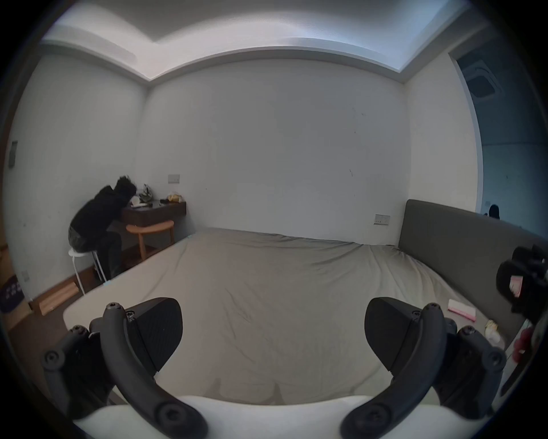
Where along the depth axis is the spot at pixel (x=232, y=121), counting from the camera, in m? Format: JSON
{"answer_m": 1.34}
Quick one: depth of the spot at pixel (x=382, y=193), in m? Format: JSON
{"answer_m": 1.31}
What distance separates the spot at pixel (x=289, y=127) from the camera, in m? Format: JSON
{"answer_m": 1.30}
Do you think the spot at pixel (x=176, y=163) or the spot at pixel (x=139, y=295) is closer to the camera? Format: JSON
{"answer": "spot at pixel (x=139, y=295)"}
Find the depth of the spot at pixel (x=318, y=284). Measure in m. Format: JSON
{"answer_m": 0.77}
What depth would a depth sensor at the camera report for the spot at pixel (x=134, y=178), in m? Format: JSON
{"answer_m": 1.58}
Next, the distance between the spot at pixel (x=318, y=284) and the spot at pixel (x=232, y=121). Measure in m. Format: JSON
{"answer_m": 1.53}
